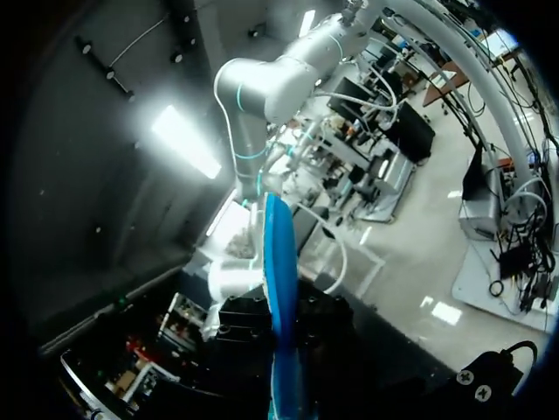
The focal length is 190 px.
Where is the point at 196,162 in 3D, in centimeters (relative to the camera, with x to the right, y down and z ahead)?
(-135.9, -81.6, 255.4)

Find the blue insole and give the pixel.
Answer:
[280,254]

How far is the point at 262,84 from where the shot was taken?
0.863ft

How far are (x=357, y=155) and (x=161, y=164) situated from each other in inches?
122.18

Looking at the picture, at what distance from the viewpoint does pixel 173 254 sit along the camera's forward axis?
14.437 ft

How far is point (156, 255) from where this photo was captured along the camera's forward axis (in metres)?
3.834

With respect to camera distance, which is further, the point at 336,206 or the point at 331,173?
the point at 331,173

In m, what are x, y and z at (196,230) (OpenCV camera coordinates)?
(-2.626, 0.463, 5.087)

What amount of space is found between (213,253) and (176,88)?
14.489 ft

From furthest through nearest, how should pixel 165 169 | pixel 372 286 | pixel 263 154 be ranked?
pixel 165 169 → pixel 372 286 → pixel 263 154

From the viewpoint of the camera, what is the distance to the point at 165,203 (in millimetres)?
3443

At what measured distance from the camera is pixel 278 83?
0.846 feet

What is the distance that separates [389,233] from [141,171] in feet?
11.492

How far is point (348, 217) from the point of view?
8.754 feet

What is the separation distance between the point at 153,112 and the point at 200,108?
92.6 centimetres

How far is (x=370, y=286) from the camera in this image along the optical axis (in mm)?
1330

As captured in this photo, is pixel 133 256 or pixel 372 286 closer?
pixel 372 286

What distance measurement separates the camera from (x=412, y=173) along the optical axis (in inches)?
63.06
